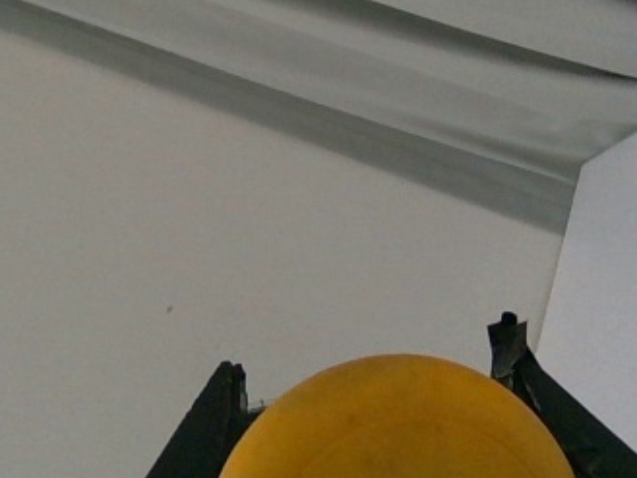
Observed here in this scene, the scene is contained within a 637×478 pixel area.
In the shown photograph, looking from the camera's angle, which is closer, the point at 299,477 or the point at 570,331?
the point at 299,477

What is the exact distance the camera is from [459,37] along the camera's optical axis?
70.1 cm

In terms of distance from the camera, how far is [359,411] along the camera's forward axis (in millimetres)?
74

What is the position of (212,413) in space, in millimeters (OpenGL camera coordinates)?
(-12, -19, -85)

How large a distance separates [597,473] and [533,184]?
0.90m

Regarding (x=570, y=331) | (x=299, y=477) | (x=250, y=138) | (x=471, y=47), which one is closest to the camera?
(x=299, y=477)

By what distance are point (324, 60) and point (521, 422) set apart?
743 mm

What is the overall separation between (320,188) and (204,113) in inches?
6.38

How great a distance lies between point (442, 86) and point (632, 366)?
0.32m

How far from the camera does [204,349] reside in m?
0.86

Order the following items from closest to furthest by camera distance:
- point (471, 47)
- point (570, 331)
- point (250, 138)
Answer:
point (471, 47)
point (570, 331)
point (250, 138)

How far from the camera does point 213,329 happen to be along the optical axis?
0.86m

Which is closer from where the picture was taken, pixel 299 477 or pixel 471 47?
pixel 299 477

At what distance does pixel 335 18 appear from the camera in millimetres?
700

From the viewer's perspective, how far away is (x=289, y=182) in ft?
2.95

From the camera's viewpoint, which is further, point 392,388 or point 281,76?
point 281,76

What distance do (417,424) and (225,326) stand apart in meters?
0.80

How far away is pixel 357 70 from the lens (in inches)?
31.39

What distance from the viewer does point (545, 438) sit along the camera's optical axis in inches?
3.09

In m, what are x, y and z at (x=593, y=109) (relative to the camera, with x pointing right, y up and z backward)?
(0.277, 0.132, -0.785)

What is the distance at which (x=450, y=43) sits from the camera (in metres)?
0.70

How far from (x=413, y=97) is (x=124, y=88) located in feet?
1.09

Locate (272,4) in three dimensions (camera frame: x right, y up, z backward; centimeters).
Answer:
(-4.3, 21.6, -69.7)
